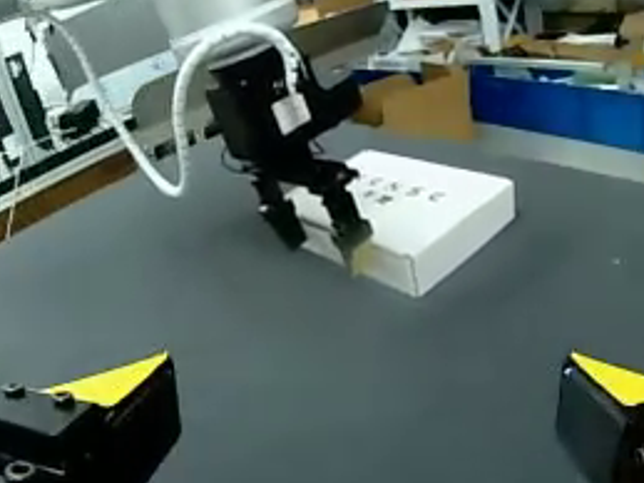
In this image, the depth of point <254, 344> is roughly 0.413 metres.
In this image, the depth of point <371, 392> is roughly 0.337 metres.
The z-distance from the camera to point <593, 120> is 2.095 metres.
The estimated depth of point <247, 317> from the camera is 0.447 metres.
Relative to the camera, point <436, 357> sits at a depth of 0.346 metres.
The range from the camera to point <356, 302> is 0.424 metres.
